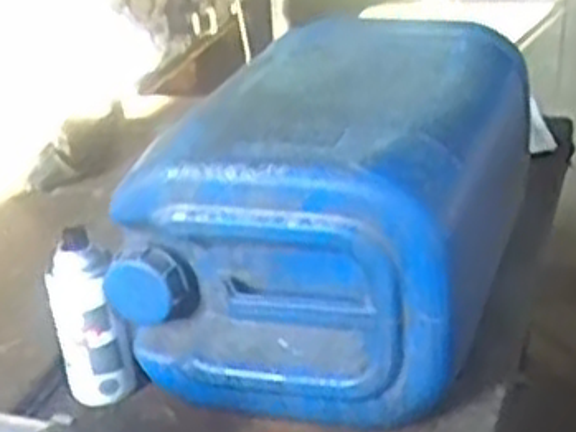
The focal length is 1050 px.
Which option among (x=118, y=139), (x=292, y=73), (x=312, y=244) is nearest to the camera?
(x=312, y=244)

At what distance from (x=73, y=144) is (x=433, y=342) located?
2.366ft

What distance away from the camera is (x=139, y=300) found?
0.862m

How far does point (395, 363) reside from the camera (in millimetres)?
809

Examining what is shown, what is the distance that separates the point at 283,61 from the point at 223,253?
23.1 cm

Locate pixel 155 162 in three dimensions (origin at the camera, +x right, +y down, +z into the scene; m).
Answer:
(-0.104, -0.042, 0.833)

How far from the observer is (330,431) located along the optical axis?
85.9cm

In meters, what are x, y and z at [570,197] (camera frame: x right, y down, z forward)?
(0.685, -0.046, 2.531)

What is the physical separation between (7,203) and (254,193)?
61.3 centimetres

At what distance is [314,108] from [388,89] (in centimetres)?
8.5

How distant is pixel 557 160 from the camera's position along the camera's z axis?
55.32 inches

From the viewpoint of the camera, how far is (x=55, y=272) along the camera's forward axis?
2.951 ft

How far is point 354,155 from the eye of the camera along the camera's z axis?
0.775 metres

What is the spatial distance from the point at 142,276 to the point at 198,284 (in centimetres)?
5.2

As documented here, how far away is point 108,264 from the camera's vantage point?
889mm

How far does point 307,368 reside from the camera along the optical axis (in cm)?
83.5

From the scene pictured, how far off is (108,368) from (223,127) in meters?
0.241

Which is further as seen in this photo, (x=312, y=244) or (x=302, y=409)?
(x=302, y=409)

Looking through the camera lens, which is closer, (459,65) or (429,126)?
(429,126)

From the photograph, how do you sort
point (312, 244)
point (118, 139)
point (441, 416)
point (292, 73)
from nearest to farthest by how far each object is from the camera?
point (312, 244), point (441, 416), point (292, 73), point (118, 139)

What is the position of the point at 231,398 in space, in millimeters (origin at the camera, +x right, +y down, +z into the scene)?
(-47, 152, 878)

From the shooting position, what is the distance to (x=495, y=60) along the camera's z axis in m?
1.009

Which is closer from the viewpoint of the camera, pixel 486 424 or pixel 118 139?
pixel 486 424
